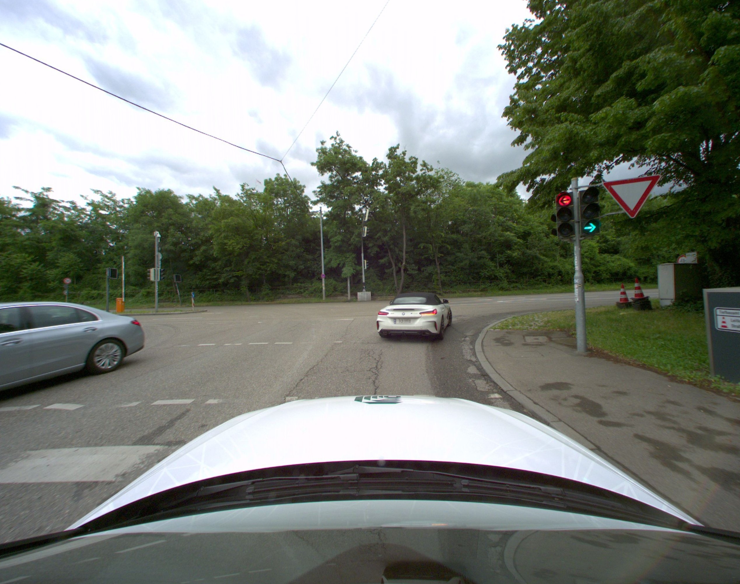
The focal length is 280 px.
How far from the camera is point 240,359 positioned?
20.6 feet

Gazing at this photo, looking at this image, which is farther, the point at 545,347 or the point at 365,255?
the point at 365,255

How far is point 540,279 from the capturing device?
31.5 m

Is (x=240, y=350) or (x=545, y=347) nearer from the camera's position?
(x=545, y=347)

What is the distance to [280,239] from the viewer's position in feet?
101

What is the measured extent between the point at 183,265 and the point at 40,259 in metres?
16.9

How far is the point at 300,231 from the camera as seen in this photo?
33.3m

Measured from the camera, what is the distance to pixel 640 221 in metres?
7.86

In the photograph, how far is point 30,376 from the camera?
4385 millimetres

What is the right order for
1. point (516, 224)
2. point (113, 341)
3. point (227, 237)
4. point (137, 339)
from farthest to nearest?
1. point (516, 224)
2. point (227, 237)
3. point (137, 339)
4. point (113, 341)

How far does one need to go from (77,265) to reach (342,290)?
30.4 meters

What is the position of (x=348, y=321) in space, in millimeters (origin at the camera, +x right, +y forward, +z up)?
(-918, 12387, -1288)

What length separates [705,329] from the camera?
3.85m

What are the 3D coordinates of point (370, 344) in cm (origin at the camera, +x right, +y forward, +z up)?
(0, 764, -139)

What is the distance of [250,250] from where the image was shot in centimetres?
3098

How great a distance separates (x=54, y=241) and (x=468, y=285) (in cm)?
4749

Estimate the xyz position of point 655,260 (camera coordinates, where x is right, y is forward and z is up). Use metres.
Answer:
(31.29, 30.53, 3.45)

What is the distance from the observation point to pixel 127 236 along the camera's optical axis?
33.7m

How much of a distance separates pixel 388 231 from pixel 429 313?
78.4ft

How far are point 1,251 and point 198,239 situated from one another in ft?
97.8

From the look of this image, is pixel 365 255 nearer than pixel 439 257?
No

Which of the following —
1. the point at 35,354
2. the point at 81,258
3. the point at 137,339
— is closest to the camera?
the point at 35,354

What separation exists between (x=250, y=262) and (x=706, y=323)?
3057cm
